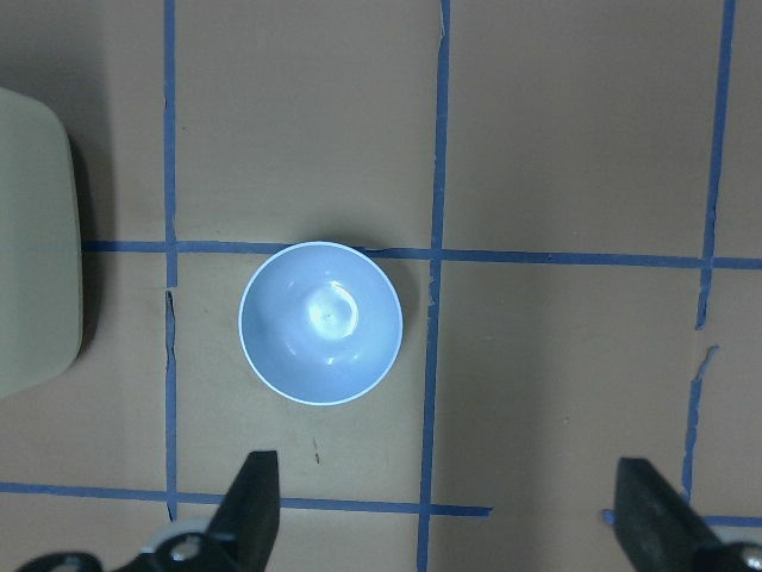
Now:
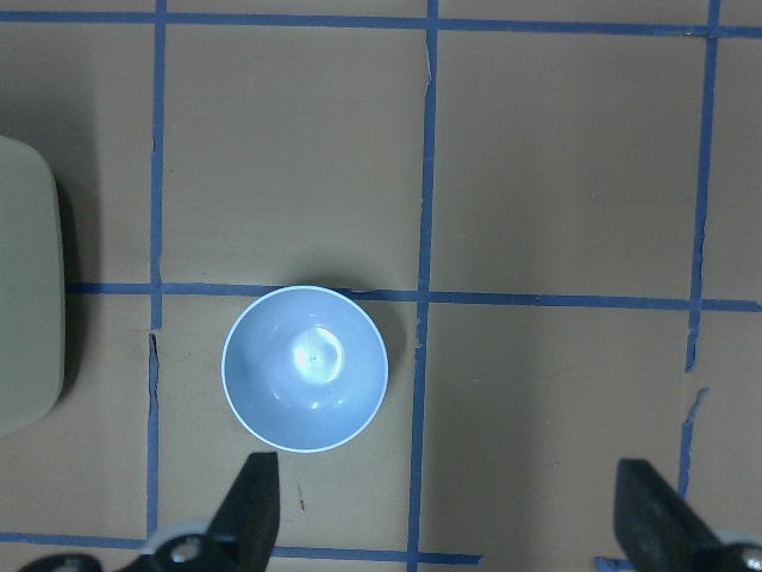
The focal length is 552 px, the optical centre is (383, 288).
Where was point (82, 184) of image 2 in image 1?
[96, 142]
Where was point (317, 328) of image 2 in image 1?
[331, 285]
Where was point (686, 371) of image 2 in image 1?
[696, 328]
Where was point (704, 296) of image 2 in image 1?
[716, 254]
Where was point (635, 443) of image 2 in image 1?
[644, 399]
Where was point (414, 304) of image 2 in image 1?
[428, 262]
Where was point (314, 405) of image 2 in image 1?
[330, 361]
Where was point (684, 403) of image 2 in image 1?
[693, 360]
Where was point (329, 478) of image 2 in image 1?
[343, 432]
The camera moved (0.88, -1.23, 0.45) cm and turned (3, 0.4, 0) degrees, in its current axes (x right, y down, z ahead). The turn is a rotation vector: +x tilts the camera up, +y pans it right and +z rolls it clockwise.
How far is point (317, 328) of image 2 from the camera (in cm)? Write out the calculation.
In image 1: (331, 285)
Lens distortion: small
With the camera's turn undone = (331, 285) rotated by (-3, -0.4, 0) degrees = (327, 314)
Disparity in y = 314 − 328 = -14 px
Pixels from centre = 314 − 288 = 26 px
Depth = (focal length × move down − pixels from centre × move ahead) / disparity = (552 × (-1.23) − 26 × 0.45) / (-14) = (-678.96 − 11.7) / (-14) = -690.66 / (-14) = 49.3 cm
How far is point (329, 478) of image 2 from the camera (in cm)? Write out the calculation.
In image 1: (343, 432)
Lens distortion: small
With the camera's turn undone = (343, 432) rotated by (-3, -0.4, 0) degrees = (338, 463)
Disparity in y = 463 − 478 = -15 px
Pixels from centre = 463 − 288 = 175 px
Depth = (focal length × move down − pixels from centre × move ahead) / disparity = (552 × (-1.23) − 175 × 0.45) / (-15) = (-678.96 − 78.75) / (-15) = -757.71 / (-15) = 50.5 cm
